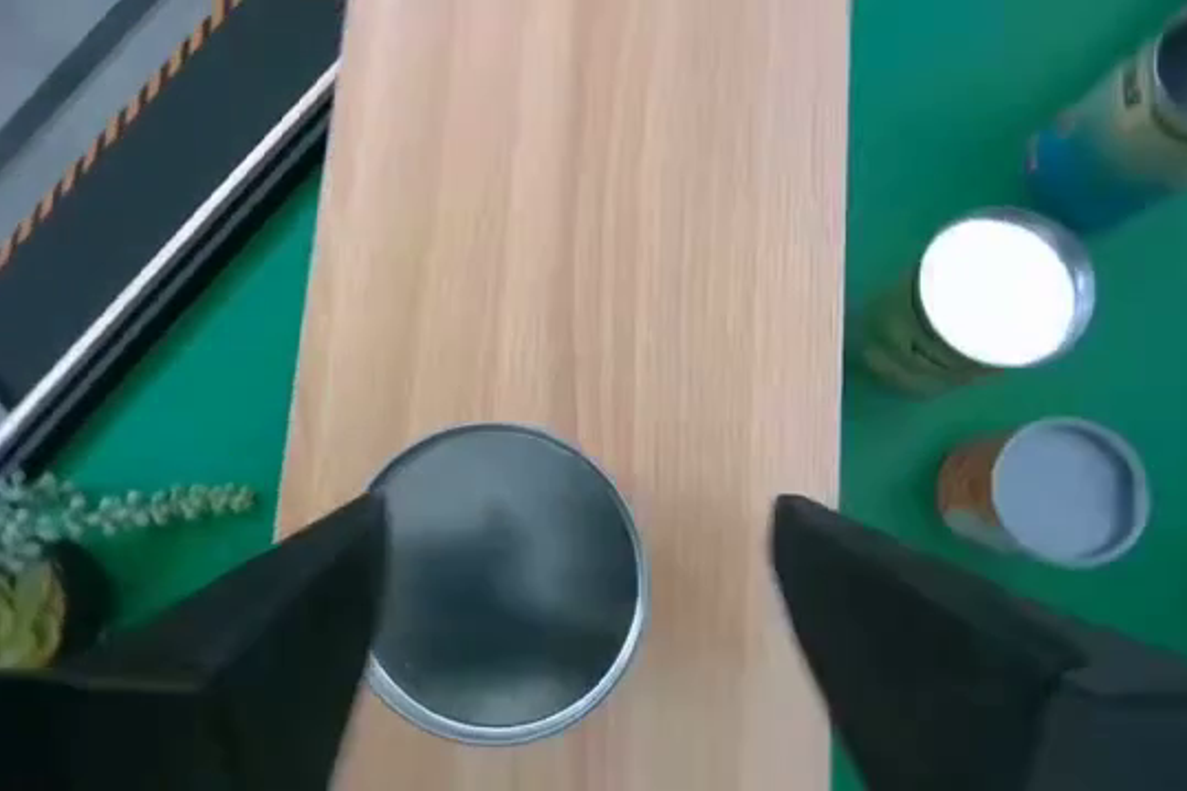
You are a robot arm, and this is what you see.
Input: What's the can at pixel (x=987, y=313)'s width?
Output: 6.5 centimeters
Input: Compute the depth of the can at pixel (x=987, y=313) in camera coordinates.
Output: 29.3 centimeters
